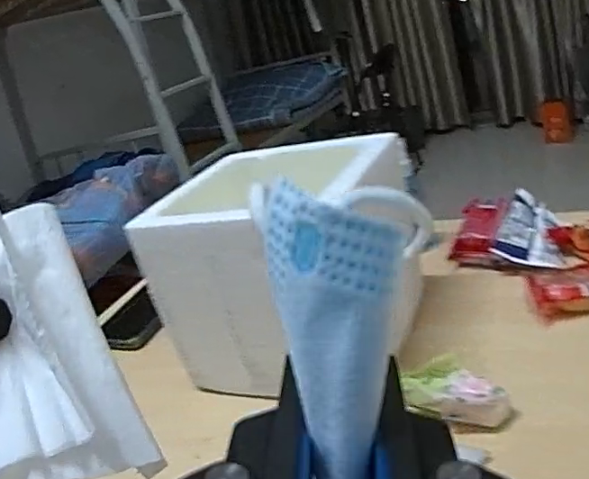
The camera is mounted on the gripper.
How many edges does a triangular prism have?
Nine edges

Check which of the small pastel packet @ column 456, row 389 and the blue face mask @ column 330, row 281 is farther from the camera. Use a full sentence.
Checking the small pastel packet @ column 456, row 389 against the blue face mask @ column 330, row 281, the farther from the camera turns out to be the small pastel packet.

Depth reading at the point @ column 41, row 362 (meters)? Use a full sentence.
The camera is separated from the point @ column 41, row 362 by 0.184 meters.

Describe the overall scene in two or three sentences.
A gripper holds a folded light blue face mask above a pale wooden table with an open white box and several colorful packets on it. Behind the table is a room with a metal-framed bunk bed, a ladder and long grey curtains.

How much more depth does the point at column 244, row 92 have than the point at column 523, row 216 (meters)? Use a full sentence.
Subtracting the depth of the point at column 523, row 216 from that of the point at column 244, row 92 gives 3.015 meters.

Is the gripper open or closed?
Closed on an item

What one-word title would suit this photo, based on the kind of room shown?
Dormitory

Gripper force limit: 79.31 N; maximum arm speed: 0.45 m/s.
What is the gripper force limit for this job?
79.31 N

